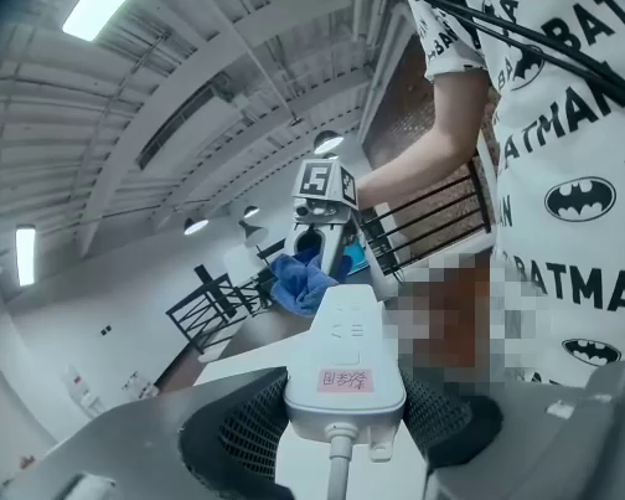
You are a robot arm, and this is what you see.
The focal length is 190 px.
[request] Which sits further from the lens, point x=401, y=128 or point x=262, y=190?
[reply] point x=262, y=190
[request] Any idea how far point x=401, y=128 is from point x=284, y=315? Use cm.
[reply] 336 centimetres
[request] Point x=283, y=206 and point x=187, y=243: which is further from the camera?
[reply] point x=283, y=206
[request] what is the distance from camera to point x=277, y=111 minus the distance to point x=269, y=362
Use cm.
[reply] 246 centimetres
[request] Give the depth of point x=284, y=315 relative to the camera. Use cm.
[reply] 78 centimetres
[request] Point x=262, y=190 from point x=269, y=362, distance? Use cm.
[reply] 542 centimetres
